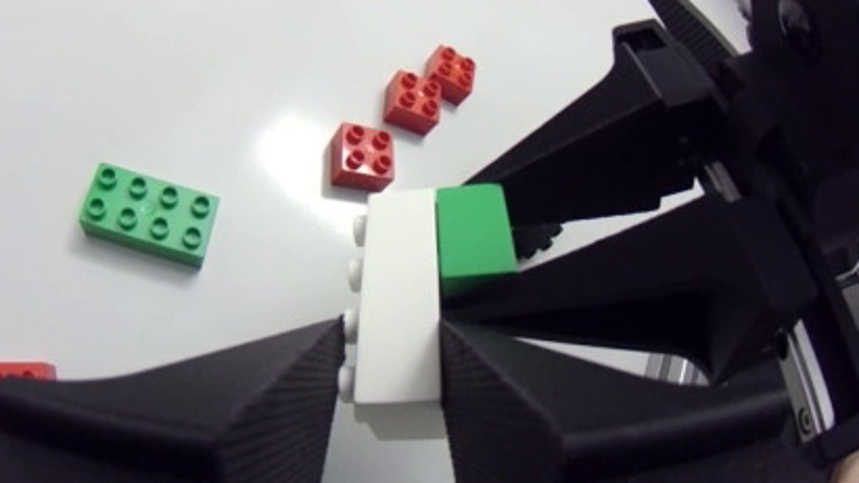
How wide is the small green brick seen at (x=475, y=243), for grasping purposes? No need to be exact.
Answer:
about 2 cm
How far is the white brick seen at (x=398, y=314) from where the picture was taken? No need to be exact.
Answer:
about 12 cm
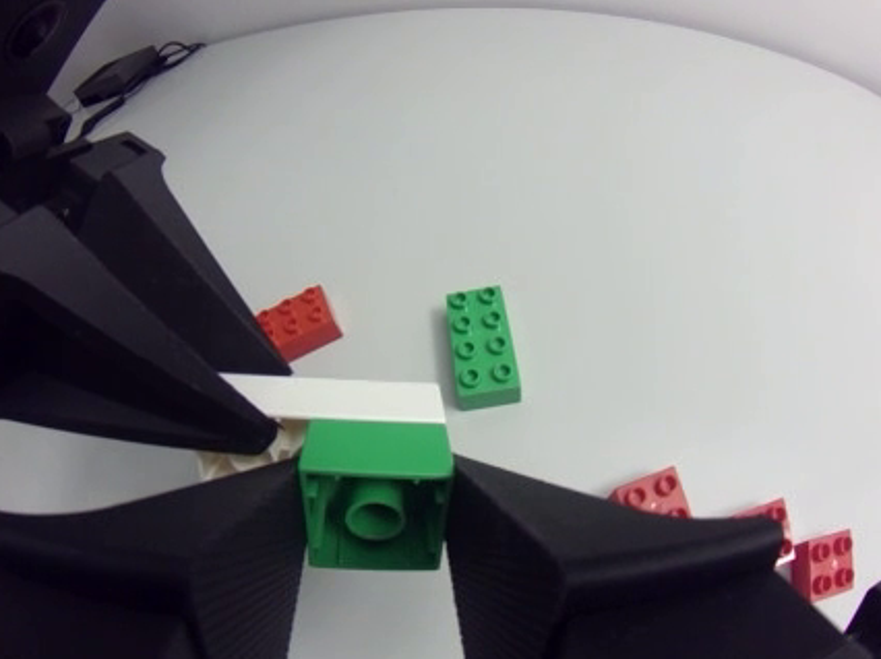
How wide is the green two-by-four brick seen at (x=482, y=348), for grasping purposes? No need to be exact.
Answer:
about 3 cm
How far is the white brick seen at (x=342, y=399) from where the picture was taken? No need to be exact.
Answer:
about 12 cm
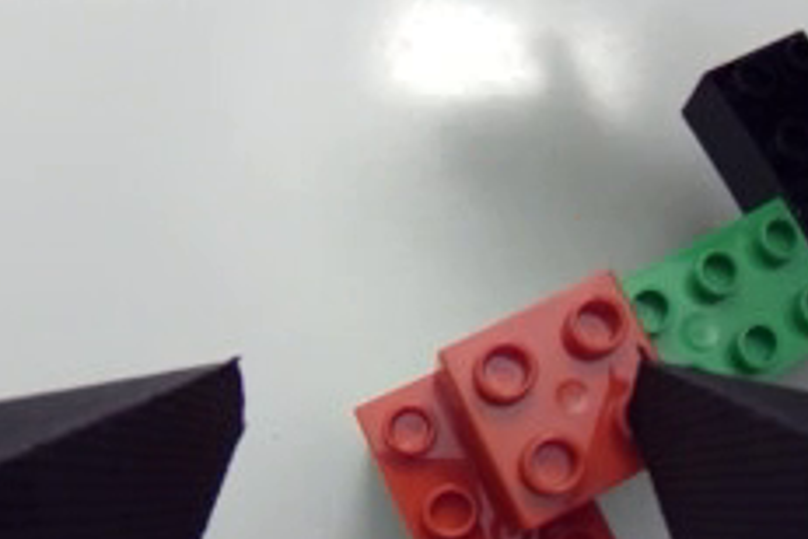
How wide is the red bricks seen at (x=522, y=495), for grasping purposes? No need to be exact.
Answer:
about 3 cm
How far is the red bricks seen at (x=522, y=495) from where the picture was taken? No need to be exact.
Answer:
about 11 cm
